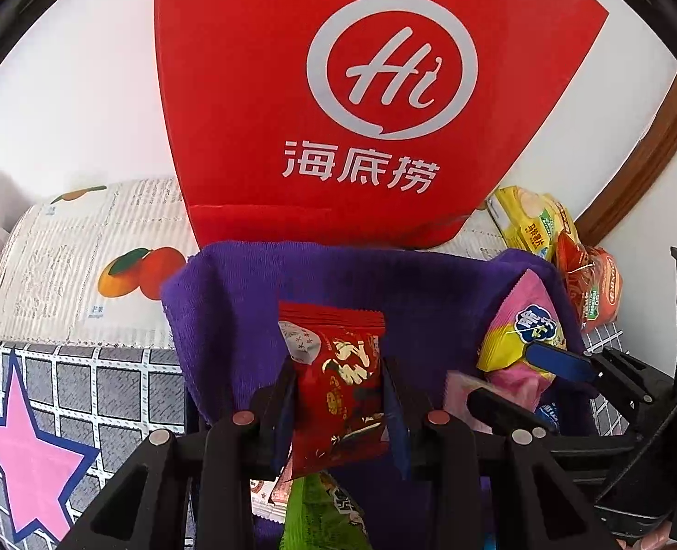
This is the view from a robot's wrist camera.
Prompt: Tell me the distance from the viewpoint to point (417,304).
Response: Approximately 217 millimetres.

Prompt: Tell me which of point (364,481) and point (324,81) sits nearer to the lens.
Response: Point (324,81).

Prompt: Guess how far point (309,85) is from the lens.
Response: Approximately 114 millimetres.

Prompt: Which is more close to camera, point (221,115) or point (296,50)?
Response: Point (296,50).

